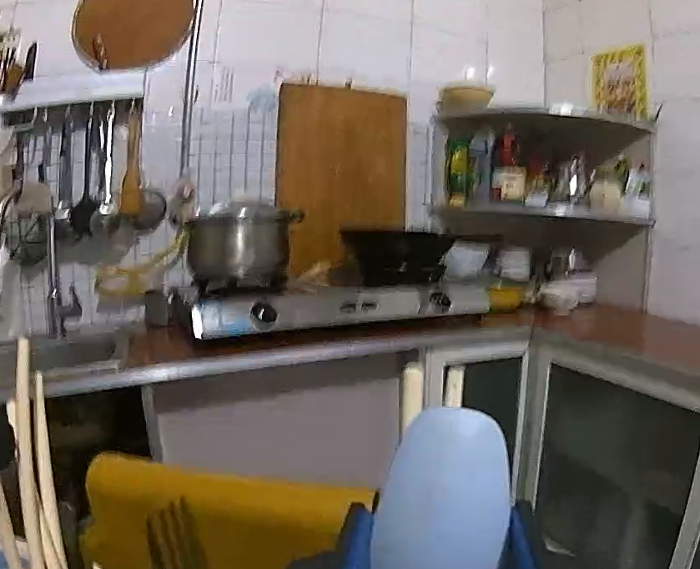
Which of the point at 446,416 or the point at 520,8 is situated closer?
the point at 446,416

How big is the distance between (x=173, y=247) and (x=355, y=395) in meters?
0.683

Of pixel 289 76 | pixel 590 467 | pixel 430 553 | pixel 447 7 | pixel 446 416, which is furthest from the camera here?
pixel 447 7

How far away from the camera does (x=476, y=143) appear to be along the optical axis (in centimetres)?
165.3

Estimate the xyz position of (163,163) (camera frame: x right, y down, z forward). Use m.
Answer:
(-0.531, -0.355, 1.372)

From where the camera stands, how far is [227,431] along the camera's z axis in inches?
39.12

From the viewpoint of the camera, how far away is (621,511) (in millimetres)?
967

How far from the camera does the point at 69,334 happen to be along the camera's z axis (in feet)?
3.962

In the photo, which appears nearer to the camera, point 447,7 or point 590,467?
point 590,467

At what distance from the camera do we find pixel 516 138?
1557mm

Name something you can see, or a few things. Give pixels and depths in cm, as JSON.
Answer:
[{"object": "blue spoon", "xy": [440, 543], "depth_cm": 10.2}]

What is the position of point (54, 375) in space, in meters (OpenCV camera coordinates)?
(-0.544, 0.136, 0.816)

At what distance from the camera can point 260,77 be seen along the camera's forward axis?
1467 mm

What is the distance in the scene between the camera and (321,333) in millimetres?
1075

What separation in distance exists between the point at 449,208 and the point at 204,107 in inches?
33.66

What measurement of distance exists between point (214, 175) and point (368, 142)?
19.27 inches

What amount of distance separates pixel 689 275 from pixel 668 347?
0.507 meters

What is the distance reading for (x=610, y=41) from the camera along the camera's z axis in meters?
1.568
